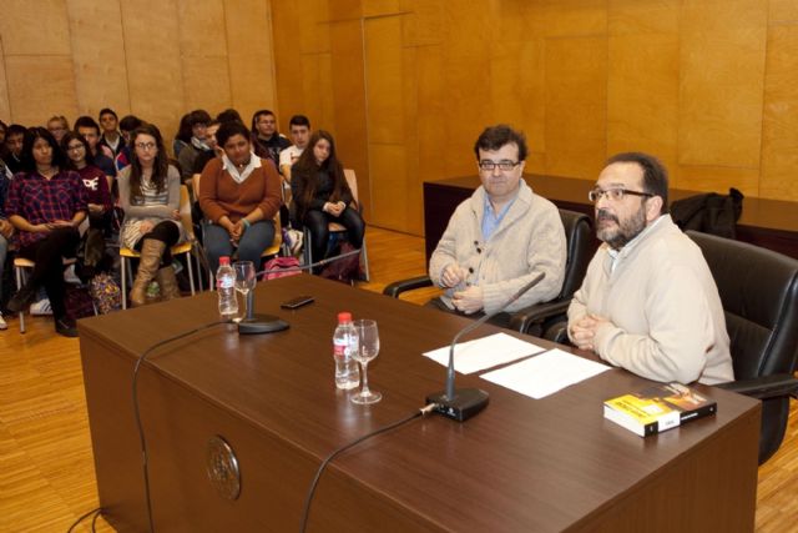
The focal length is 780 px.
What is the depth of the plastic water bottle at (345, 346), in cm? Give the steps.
Edge pixels: (343, 311), (348, 391)
Physical span ≈ 21.3 cm
Span in pixels = √((348 − 343)² + (391 − 311)²) = 80 px
Distance from the camera = focal length × physical span ÷ span in pixels = 780 × 21.3 ÷ 80 = 207.7 cm
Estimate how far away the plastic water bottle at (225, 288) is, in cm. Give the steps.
Edge pixels: (223, 256), (230, 320)
Physical span ≈ 22.9 cm
Span in pixels = √((230 − 223)² + (320 − 256)²) = 64 px
Distance from the camera = focal length × physical span ÷ span in pixels = 780 × 22.9 ÷ 64 = 279.1 cm
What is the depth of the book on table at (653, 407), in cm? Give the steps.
Edge pixels: (611, 421), (703, 395)
Physical span ≈ 21.9 cm
Span in pixels = √((703 − 611)² + (421 − 395)²) = 96 px
Distance from the camera = focal length × physical span ÷ span in pixels = 780 × 21.9 ÷ 96 = 177.9 cm
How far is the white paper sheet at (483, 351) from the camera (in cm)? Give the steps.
Edge pixels: (422, 355), (544, 349)
Physical span ≈ 35.9 cm
Span in pixels = √((544 − 422)² + (355 − 349)²) = 122 px
Distance from the camera = focal length × physical span ÷ span in pixels = 780 × 35.9 ÷ 122 = 229.5 cm
